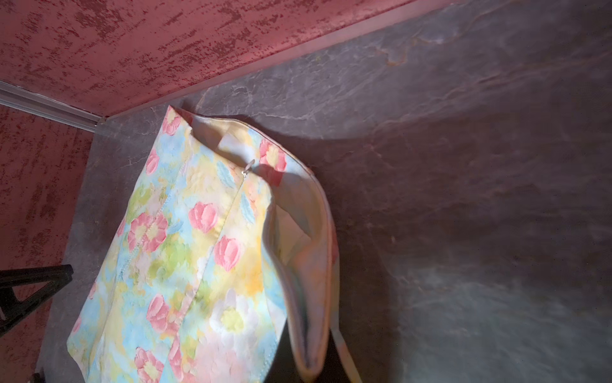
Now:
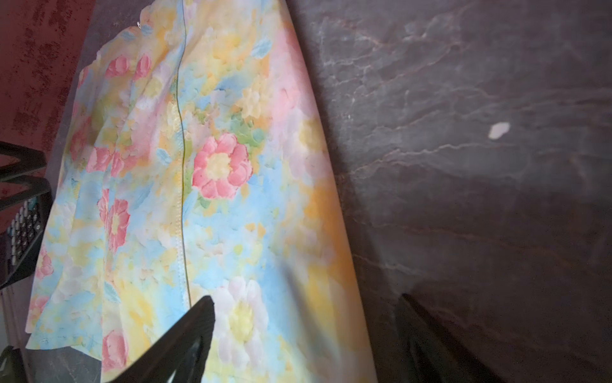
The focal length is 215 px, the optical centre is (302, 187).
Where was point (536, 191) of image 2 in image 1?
out of view
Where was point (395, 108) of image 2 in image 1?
out of view
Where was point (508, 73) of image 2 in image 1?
out of view
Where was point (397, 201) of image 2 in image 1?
out of view
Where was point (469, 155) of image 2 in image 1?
out of view
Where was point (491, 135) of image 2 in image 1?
out of view
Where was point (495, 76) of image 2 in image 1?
out of view
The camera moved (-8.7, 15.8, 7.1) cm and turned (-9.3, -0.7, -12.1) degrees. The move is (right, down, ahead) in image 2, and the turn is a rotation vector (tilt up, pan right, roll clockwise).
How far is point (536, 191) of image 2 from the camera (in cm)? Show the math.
In image 1: out of view, so can't triangulate
Depth by eye ≈ 8.2 cm
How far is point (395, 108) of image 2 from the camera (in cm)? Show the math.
In image 1: out of view, so can't triangulate
Depth by eye ≈ 11.2 cm
